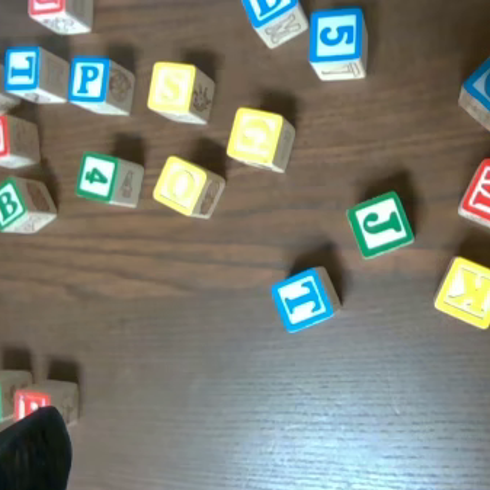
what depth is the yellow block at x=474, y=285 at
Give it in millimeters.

Roughly 251 mm.

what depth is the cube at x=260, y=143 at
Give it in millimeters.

Roughly 282 mm.

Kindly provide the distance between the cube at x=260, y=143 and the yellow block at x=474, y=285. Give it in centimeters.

Roughly 14.6 cm.

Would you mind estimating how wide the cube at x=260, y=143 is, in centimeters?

Roughly 3.6 cm.

